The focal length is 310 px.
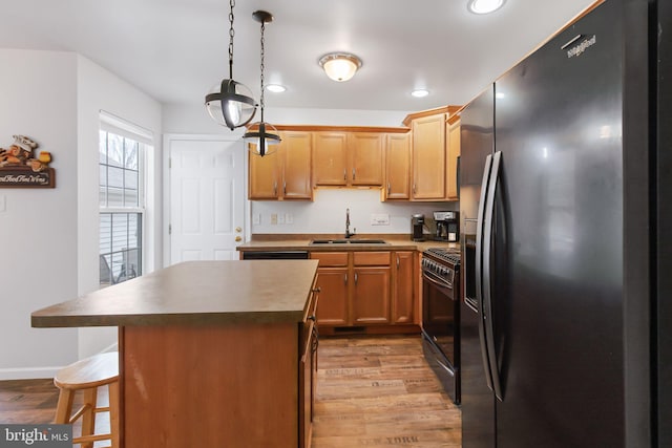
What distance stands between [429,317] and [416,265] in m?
0.71

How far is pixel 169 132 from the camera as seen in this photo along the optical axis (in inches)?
137

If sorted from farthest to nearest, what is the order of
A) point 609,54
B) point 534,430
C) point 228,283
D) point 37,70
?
point 37,70
point 228,283
point 534,430
point 609,54

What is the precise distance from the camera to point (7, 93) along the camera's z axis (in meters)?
2.29

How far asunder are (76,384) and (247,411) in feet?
2.45

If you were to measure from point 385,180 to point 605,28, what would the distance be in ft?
8.93

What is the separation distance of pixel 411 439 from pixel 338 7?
248 cm

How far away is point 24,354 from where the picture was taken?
2324 millimetres

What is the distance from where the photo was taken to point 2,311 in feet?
7.56

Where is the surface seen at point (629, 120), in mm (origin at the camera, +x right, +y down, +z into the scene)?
(640, -227, 673)

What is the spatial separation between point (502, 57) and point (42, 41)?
11.1 feet

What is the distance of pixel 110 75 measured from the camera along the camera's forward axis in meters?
2.68

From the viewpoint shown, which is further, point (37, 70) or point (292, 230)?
point (292, 230)

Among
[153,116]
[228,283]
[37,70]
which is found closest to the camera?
[228,283]

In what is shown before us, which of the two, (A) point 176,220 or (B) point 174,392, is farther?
(A) point 176,220

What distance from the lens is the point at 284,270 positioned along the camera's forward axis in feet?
5.56

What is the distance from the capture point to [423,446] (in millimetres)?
1641

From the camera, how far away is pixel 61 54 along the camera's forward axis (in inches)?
91.8

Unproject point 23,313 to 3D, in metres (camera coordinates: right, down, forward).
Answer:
(-2.36, 0.67, 2.33)

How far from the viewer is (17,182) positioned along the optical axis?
228 cm

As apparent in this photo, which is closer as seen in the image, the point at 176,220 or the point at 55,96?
the point at 55,96

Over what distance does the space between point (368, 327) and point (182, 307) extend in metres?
2.46

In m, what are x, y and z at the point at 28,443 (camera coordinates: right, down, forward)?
(-1.31, 0.94, 1.32)
